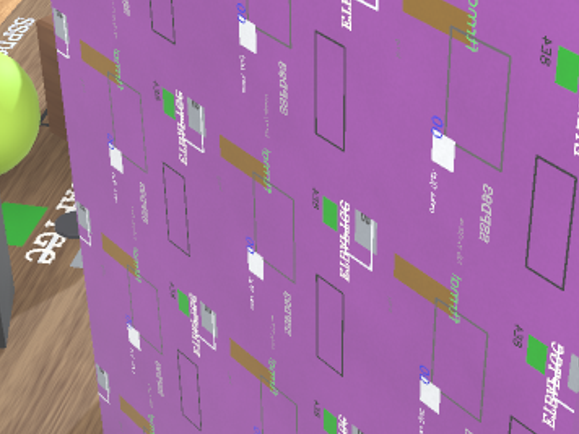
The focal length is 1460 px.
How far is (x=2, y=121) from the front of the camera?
2.065 ft

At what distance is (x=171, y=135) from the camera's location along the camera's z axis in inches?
14.79

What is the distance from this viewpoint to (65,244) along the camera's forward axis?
0.618 meters

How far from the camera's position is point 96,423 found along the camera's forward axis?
0.526 meters

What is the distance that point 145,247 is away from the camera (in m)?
0.413

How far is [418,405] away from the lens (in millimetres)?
329

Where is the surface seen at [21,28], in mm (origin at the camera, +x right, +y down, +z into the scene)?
(-143, -101, 782)

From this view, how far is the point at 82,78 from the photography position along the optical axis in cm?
40.5

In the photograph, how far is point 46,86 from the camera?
677 mm

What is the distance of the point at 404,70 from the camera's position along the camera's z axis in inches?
11.32
